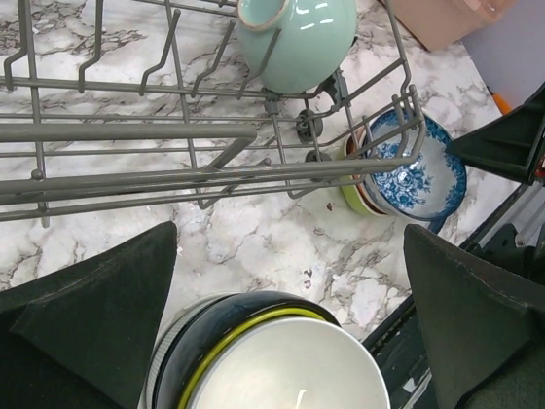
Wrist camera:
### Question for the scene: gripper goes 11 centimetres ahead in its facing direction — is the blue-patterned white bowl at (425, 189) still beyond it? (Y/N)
Y.

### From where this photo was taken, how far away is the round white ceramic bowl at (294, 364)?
21.5 centimetres.

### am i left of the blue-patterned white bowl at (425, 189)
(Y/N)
Y.

